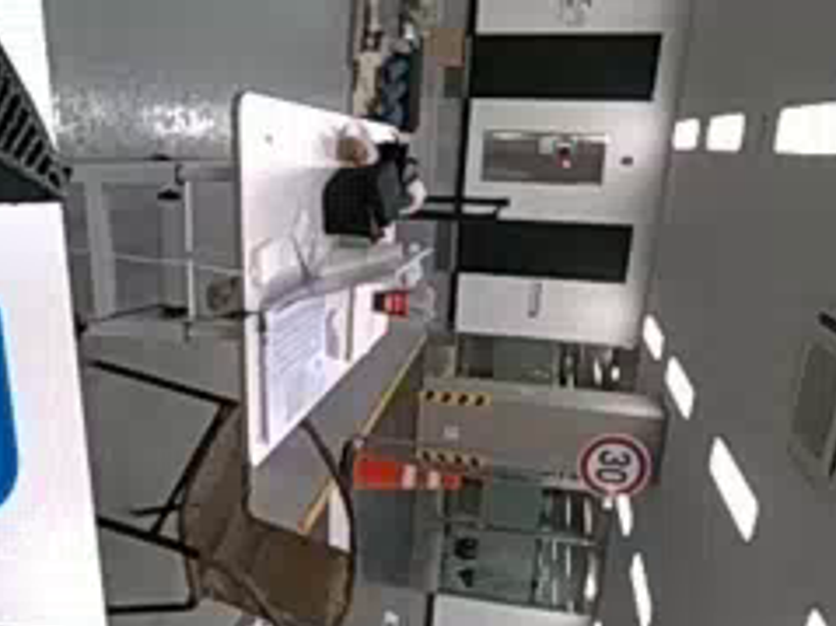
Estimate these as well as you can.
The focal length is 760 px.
Question: Determine whether the round red-rimmed sign is narrower than 0.3m.
Answer: no

